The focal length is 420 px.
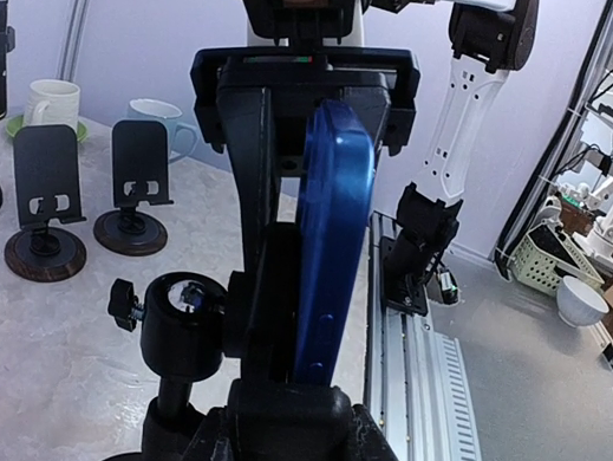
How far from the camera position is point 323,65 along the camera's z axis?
0.16 metres

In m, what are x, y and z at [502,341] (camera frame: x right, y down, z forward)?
(0.298, 0.168, 0.573)

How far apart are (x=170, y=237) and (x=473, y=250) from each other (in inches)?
24.30

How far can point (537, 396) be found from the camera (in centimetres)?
47.8

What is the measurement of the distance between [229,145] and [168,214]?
43.1 cm

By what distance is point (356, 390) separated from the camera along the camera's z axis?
15.69 inches

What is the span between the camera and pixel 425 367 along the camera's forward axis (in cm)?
46.5

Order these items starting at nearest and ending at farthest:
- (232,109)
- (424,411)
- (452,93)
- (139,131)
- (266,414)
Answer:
(266,414), (232,109), (424,411), (139,131), (452,93)

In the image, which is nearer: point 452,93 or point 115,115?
point 452,93

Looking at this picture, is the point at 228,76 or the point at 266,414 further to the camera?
the point at 228,76

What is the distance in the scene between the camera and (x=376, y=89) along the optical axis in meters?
0.16

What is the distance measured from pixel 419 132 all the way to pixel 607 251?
3.034 feet

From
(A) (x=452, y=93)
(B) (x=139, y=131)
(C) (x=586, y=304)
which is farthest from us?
(C) (x=586, y=304)

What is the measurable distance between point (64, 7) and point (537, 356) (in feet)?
3.57

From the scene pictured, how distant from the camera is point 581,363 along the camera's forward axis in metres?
0.59

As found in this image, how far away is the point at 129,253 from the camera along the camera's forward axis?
45.0cm

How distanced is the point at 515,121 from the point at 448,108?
0.32m

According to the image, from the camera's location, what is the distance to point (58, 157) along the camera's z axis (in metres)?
0.35

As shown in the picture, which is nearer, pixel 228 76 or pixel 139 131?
pixel 228 76

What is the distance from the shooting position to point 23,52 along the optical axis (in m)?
0.62

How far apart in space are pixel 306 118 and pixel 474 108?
0.38 meters

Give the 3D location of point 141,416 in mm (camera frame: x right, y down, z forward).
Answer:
(-127, 147, 287)

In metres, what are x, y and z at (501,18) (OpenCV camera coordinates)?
(0.220, -0.231, 0.387)
